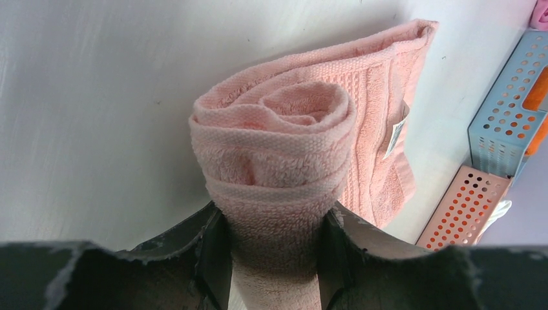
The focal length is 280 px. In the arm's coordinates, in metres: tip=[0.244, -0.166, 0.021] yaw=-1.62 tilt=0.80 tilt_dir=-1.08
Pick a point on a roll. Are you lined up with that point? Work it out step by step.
Roll: at (278, 148)
Where the gripper would land if lowered straight down: (255, 177)
Offset right in the picture: about -0.026 m (measured in the arm's xy plane; from this camera angle, the point appears right of the landing spot)
Offset up in the picture: about 0.047 m
Picture right, in the arm's axes = (cos(yaw), sin(yaw)) = (cos(-1.62), sin(-1.62)) = (-0.049, -0.999)
Picture up, in the arm's axes = (-sin(yaw), cos(yaw)) = (0.999, -0.049)
Move = offset right * picture right + offset up * picture up = -0.026 * (-0.049, -0.999) + 0.047 * (0.999, -0.049) = (0.048, 0.024) m
Goal = tip + move = (0.244, -0.166) + (0.048, 0.024) = (0.292, -0.142) m
Distance to move = sqrt(0.048^2 + 0.024^2) = 0.054 m
Lined up (within 0.02 m)? 0.054 >= 0.02, so no
